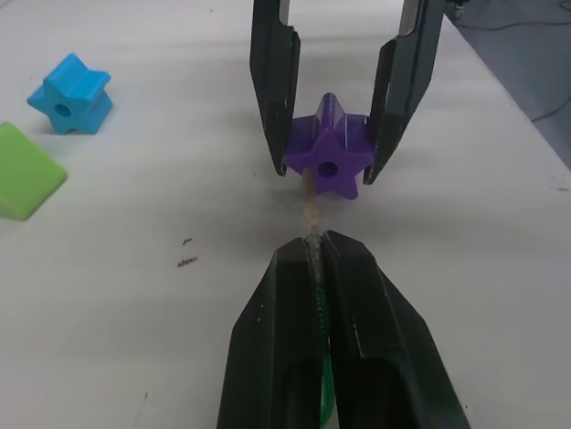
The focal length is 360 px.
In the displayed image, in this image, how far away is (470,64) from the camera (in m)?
0.23

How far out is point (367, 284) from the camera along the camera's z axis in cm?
7.2

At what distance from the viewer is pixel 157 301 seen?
0.12 meters

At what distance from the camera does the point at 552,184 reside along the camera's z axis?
155 mm

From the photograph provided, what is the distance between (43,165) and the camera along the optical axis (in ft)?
0.52

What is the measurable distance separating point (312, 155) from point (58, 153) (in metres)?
0.14

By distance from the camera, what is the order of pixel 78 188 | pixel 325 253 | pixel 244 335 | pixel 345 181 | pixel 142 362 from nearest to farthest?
1. pixel 244 335
2. pixel 325 253
3. pixel 142 362
4. pixel 345 181
5. pixel 78 188

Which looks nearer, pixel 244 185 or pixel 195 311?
pixel 195 311

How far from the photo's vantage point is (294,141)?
0.13 meters

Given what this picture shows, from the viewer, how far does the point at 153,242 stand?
0.14 m

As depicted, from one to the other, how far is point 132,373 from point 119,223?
6.4 centimetres

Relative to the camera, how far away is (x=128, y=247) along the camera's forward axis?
14.0cm

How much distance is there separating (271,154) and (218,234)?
0.04 metres

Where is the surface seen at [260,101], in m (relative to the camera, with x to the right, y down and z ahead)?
(-0.009, -0.040, 0.126)

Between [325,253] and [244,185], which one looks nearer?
[325,253]

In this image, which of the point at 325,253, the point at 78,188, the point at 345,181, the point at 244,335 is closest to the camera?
the point at 244,335

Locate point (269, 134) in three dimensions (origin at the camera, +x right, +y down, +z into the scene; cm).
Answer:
(-0.6, -2.9, 13.0)

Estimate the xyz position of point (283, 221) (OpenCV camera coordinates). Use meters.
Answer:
(-0.001, 0.003, 0.143)

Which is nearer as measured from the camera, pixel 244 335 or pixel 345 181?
pixel 244 335

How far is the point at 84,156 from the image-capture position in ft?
0.58

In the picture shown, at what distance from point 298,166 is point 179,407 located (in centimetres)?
8.6

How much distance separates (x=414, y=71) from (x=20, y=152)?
16.0 cm
